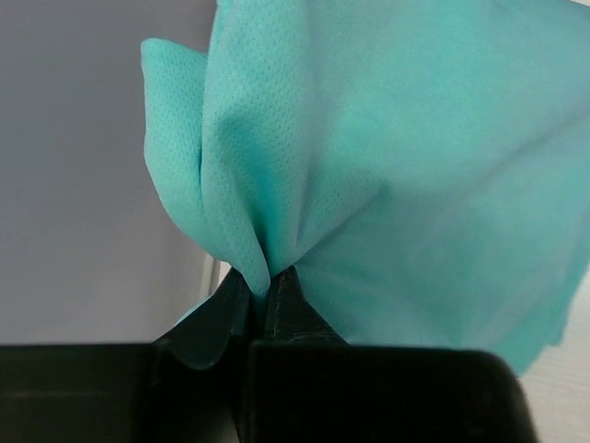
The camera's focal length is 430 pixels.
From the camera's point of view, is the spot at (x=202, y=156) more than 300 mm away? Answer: nope
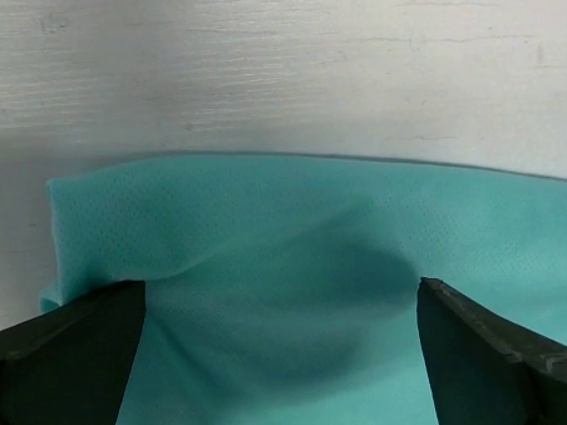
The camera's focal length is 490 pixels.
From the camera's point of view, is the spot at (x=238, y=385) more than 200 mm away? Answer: nope
